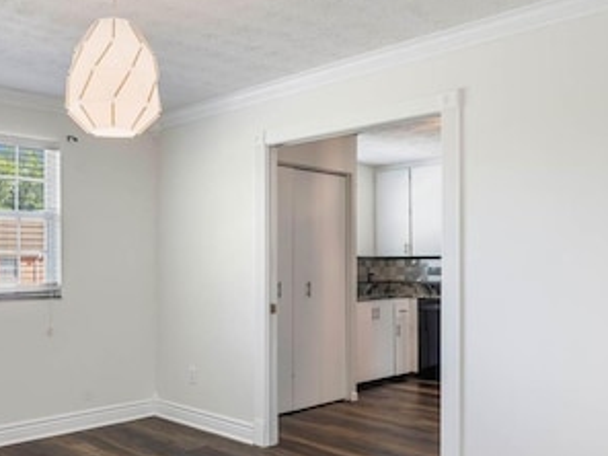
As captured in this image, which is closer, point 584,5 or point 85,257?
point 584,5

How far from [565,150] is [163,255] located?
3081 millimetres

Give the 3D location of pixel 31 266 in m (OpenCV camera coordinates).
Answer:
(-2.02, 0.28, 4.32)

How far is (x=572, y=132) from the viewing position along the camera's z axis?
125 inches

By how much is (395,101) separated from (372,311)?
3279 mm

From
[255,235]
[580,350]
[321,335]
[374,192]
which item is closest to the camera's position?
[580,350]

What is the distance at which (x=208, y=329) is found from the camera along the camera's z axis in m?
4.73

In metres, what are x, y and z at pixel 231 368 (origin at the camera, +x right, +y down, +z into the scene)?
(-0.56, 1.05, 4.56)

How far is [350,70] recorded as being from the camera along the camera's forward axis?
397 centimetres

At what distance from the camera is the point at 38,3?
2813mm

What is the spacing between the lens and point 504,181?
3.37 m

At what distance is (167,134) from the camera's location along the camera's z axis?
5.10 m

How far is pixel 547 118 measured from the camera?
3.25m

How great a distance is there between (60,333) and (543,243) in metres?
3.26

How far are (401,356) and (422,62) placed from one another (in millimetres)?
4168

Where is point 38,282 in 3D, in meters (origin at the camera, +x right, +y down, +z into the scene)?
(-1.99, 0.40, 4.35)

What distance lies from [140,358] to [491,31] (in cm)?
344

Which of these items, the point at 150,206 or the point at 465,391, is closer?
the point at 465,391

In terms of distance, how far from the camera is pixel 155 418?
4941 millimetres

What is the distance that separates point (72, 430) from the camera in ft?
14.5

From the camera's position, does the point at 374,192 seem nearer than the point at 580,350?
No

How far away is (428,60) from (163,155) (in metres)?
2.37

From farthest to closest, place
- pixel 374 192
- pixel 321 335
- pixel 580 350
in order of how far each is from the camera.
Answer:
pixel 374 192 → pixel 321 335 → pixel 580 350
